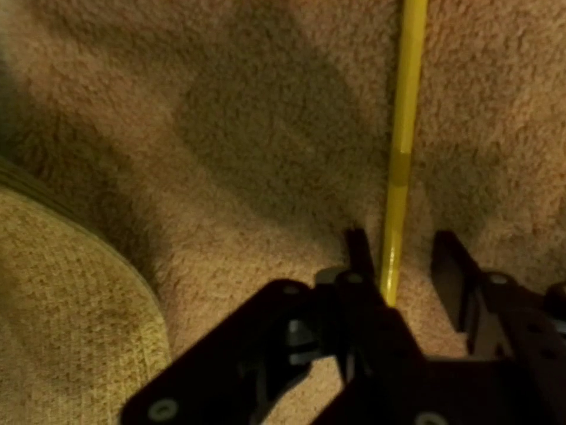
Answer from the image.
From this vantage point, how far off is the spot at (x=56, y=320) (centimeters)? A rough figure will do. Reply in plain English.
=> Looks like 16 cm.
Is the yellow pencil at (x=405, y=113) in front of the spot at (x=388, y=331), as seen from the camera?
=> No
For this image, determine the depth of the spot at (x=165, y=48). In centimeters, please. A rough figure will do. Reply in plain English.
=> The camera is 14 cm from the spot at (x=165, y=48).
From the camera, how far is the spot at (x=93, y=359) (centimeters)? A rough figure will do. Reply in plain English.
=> 15 cm, roughly.
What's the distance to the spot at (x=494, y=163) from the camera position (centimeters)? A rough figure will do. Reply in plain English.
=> Somewhere near 15 cm.
